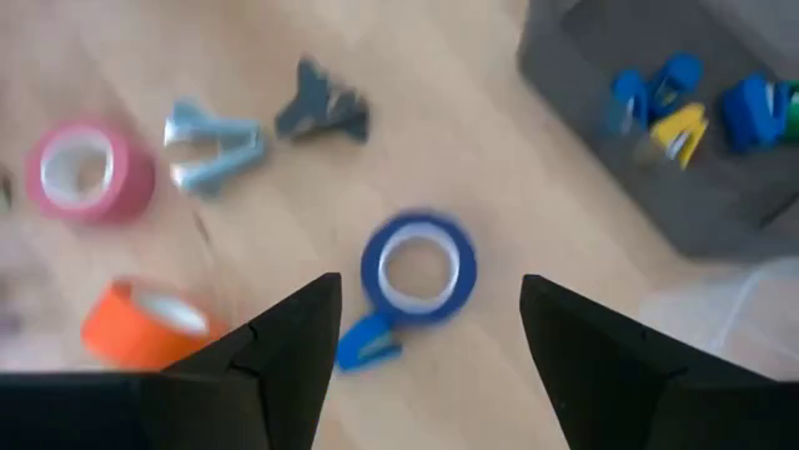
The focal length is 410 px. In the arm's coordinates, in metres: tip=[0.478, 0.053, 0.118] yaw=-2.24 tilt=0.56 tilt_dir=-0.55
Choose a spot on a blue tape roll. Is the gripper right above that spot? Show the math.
Blue tape roll: at (420, 269)
Going straight down, the gripper lands at: (434, 300)
Error right in the image ≈ -0.008 m
Error up in the image ≈ 0.018 m
Image right, in the arm's axes = (cos(yaw), sin(yaw)) = (cos(-2.24), sin(-2.24)) = (-0.620, -0.784)
Image up, in the arm's axes = (-sin(yaw), cos(yaw)) = (0.784, -0.620)
Move = error right × image right + error up × image up = -0.008 × (-0.620, -0.784) + 0.018 × (0.784, -0.620) = (0.019, -0.005) m
Goal = tip + move = (0.478, 0.053) + (0.019, -0.005) = (0.497, 0.048) m
Distance to move = √(0.019² + (-0.005)²) = 0.01965 m
Lined up (within 0.02 m)? 0.01965 < 0.02, so yes
